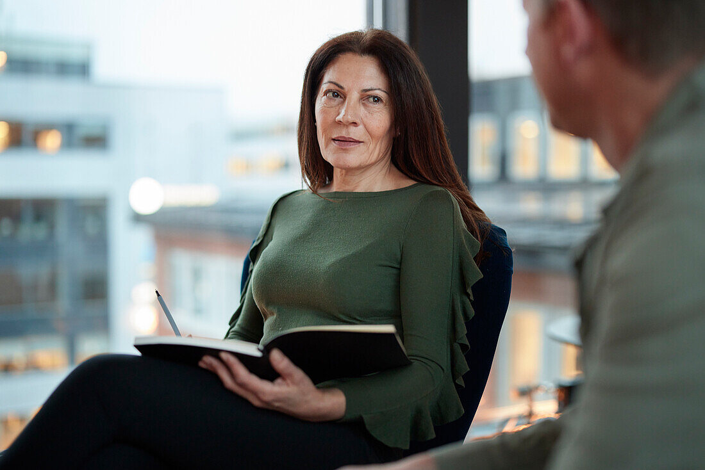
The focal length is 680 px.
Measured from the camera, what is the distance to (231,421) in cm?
110

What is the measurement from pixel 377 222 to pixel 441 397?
15.5 inches

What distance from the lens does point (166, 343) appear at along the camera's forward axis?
112 cm

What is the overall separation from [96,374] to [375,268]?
1.88ft

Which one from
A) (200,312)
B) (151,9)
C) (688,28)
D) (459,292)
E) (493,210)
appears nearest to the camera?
(688,28)

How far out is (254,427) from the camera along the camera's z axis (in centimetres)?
110

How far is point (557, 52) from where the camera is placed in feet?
2.20

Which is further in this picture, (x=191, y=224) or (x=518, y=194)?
(x=518, y=194)

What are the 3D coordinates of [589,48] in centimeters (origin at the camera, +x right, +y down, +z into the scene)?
(22, -17, 62)

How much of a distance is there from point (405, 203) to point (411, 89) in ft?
0.97

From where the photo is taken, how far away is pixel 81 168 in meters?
2.46

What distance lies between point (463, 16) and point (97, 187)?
1457 millimetres

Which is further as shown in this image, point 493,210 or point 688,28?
point 493,210

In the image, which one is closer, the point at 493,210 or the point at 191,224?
the point at 191,224

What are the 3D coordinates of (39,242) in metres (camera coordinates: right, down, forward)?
(-1.10, 0.03, 2.41)

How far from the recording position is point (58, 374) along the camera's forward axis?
255 centimetres

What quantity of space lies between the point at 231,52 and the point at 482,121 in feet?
7.81

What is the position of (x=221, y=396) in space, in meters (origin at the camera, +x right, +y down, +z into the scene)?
(-0.22, 0.27, 1.13)

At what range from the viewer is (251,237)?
9.25ft

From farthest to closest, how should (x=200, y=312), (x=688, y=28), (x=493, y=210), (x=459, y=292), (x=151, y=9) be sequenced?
(x=493, y=210), (x=200, y=312), (x=151, y=9), (x=459, y=292), (x=688, y=28)

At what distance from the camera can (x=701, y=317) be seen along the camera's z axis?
461mm

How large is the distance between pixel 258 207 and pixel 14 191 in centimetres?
94

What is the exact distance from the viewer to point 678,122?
21.3 inches
